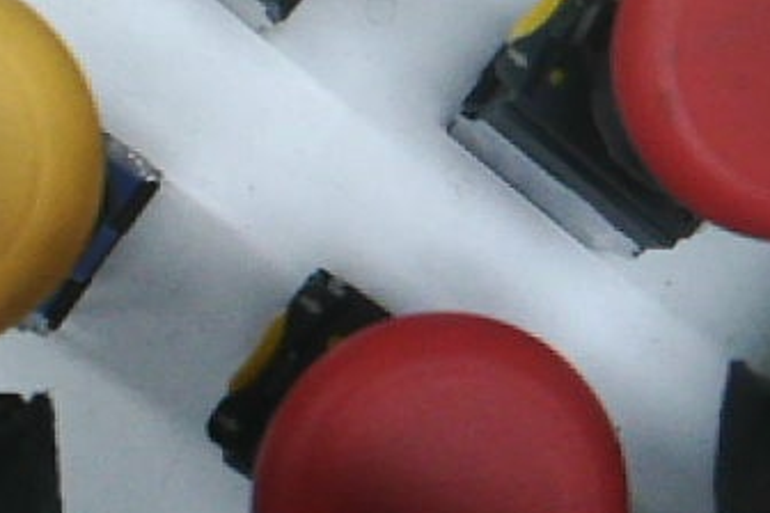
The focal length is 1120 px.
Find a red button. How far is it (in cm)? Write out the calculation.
Pixel: (443, 488)
Opposite edges: (253, 509), (626, 509)
Apparent size = 626 - 253 = 373 px
Actual size ~ 3.8 cm
Distance = focal length * actual size / apparent size = 1120 * 3.8 / 373 = 11.4 cm
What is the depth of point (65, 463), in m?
0.177
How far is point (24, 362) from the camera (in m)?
0.177
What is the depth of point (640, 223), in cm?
16.2
